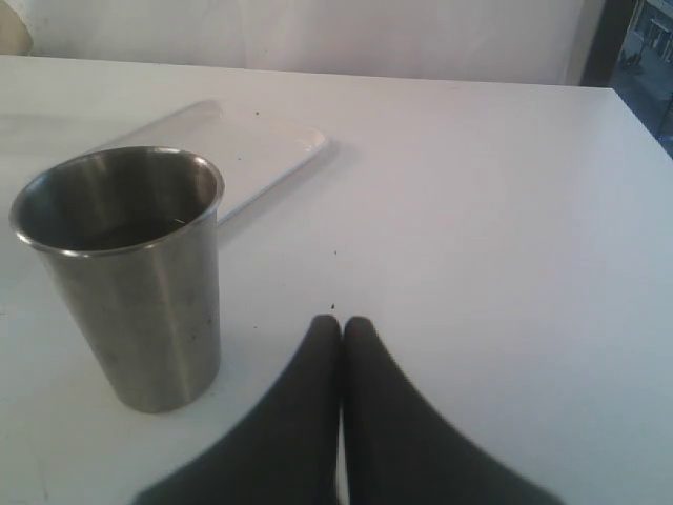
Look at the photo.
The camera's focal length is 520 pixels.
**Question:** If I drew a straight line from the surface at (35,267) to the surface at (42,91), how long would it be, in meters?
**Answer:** 0.392 m

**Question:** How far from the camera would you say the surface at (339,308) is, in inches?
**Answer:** 14.0 in

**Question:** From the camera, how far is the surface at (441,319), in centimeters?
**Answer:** 34.7 cm

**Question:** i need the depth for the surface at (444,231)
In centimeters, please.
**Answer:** 42.9 cm

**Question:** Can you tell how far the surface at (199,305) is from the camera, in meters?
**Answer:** 0.258 m

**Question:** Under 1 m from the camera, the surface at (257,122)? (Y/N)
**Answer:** Y

